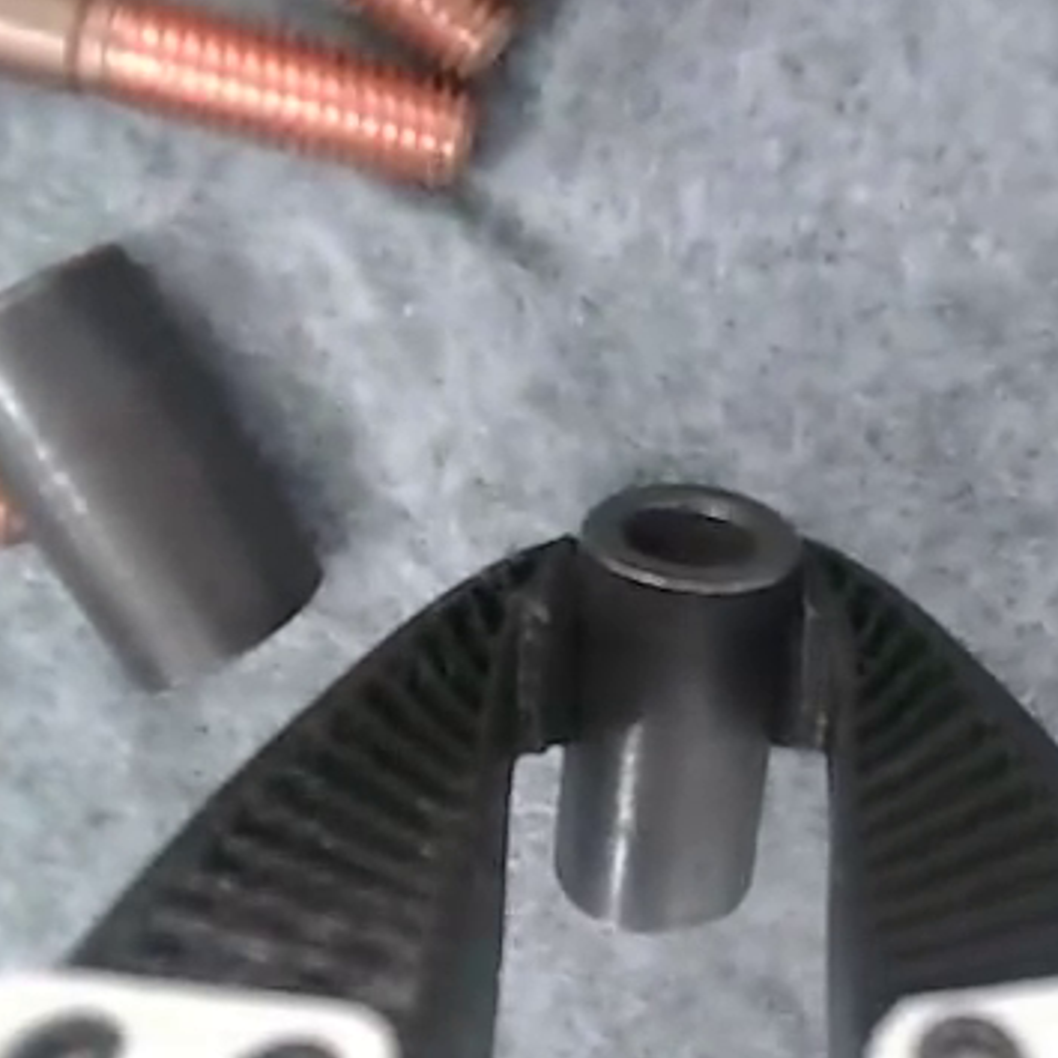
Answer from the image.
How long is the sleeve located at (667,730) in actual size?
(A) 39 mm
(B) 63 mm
(A) 39 mm
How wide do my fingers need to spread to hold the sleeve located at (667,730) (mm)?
20 mm
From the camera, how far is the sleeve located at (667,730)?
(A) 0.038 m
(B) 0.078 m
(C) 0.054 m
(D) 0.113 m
(D) 0.113 m
